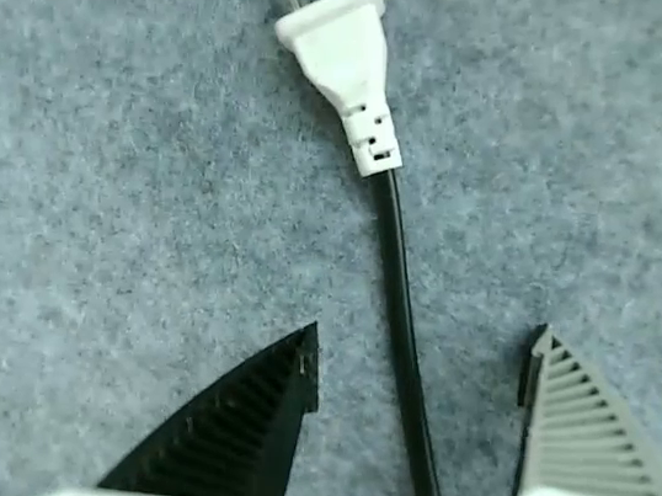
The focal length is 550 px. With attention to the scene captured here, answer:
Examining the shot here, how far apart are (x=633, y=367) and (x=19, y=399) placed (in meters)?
0.17

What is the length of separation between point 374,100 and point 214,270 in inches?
2.43

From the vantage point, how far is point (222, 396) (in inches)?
4.07

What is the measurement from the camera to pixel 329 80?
12.7 centimetres

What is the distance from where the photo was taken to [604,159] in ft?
0.41

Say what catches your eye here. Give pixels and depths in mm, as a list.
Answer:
- carpet [97, 149]: 157 mm
- white plug [337, 49]: 126 mm

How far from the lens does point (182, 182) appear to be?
151 mm

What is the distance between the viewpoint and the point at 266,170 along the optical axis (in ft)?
0.47

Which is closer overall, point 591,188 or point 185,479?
point 185,479

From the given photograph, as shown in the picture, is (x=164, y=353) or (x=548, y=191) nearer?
(x=548, y=191)

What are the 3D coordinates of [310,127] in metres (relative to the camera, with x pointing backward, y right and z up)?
(-0.140, -0.005, 0.030)

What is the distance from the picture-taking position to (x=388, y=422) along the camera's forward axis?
14.2cm

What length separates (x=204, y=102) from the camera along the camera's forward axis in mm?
148

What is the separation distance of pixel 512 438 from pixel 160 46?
5.30 inches

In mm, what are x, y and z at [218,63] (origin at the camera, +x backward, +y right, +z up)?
(-146, -29, 48)

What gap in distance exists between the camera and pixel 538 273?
0.13 meters

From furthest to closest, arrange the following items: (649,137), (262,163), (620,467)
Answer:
1. (262,163)
2. (649,137)
3. (620,467)

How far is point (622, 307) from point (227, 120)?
107mm
